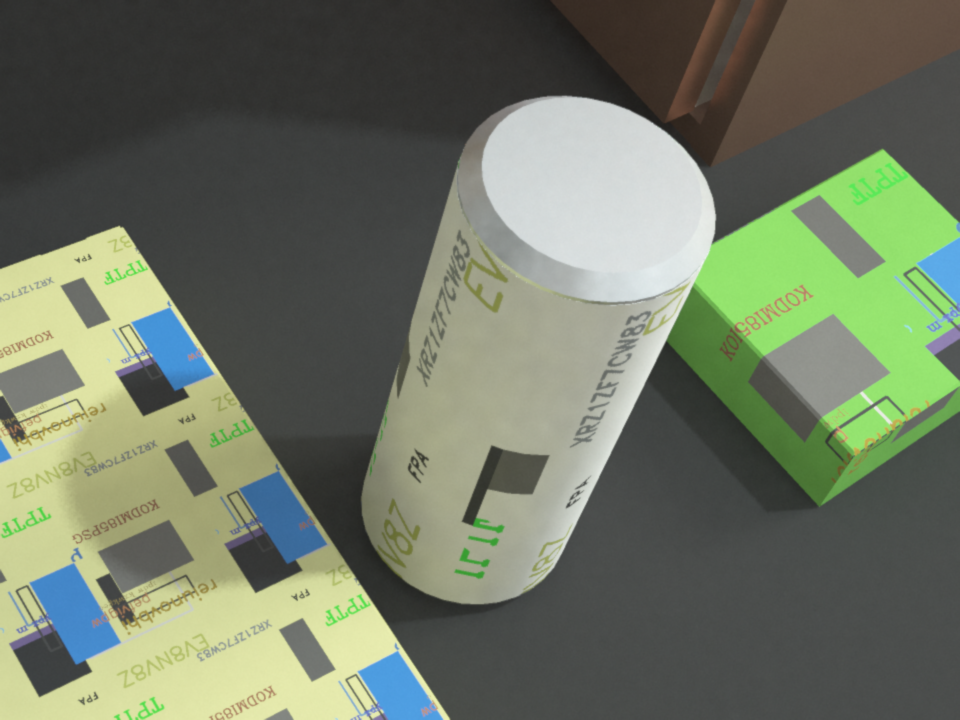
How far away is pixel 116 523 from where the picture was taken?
42.0 cm

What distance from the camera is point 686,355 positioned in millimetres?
516

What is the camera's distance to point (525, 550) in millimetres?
437

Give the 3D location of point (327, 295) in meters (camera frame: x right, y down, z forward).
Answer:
(-0.042, -0.018, 0.507)

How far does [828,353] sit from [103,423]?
192 mm

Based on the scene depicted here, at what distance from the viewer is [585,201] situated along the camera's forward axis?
364mm

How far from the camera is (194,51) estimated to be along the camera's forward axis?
54.8 cm

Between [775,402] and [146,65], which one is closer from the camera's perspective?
[775,402]

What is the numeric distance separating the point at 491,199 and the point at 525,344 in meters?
0.031

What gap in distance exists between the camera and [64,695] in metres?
0.394

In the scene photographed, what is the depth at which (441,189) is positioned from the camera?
21.14 inches

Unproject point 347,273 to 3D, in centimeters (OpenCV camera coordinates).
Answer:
(-3.7, -2.4, 51.2)

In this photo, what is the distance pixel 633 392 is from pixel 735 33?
0.602 ft

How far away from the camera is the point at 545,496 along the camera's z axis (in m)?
0.416

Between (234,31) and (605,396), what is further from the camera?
(234,31)

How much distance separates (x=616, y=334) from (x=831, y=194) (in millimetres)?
184

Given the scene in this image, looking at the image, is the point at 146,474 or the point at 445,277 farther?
the point at 146,474
